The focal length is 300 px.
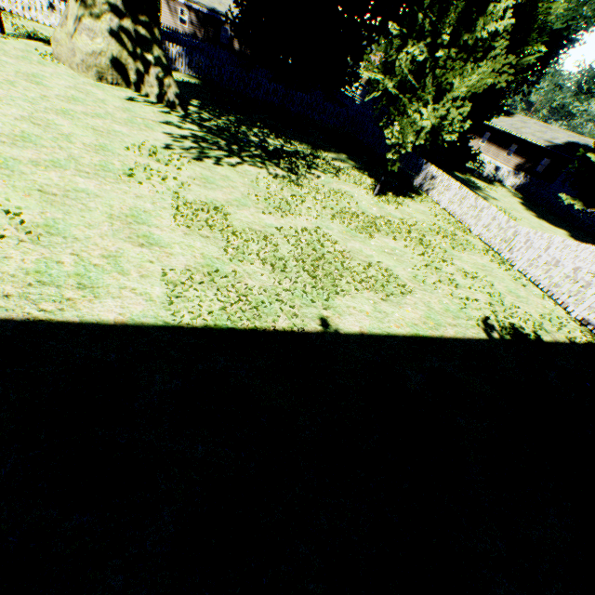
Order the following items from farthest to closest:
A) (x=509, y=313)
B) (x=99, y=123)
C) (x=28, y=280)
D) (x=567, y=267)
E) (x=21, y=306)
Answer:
1. (x=567, y=267)
2. (x=99, y=123)
3. (x=509, y=313)
4. (x=28, y=280)
5. (x=21, y=306)

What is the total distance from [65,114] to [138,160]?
2.91 metres

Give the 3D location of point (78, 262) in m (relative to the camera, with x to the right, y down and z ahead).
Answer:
(-3.37, -0.54, 4.59)

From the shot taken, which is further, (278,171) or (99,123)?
(278,171)

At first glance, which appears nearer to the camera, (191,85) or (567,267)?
(567,267)

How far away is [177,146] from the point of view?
955 cm

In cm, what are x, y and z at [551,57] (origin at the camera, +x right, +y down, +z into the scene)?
(2935, -2774, 3434)

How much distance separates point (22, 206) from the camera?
5.10 m

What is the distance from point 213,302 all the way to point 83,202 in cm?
346

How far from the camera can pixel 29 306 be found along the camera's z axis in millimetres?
3789

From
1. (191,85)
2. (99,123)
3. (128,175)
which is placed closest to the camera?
(128,175)

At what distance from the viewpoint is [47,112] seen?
26.8 ft

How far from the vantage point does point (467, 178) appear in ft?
86.3

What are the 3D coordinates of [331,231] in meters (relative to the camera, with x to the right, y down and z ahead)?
(0.97, -1.87, 8.50)

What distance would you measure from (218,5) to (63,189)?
1991 inches

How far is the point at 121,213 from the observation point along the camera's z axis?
588 cm

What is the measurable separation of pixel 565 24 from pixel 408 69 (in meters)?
38.0

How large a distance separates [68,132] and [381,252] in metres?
8.92

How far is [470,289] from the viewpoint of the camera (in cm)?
870

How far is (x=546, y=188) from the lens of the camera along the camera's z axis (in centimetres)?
3356

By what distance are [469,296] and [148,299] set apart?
8038mm

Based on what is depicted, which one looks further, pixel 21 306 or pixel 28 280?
pixel 28 280

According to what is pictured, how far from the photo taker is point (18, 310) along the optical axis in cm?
370
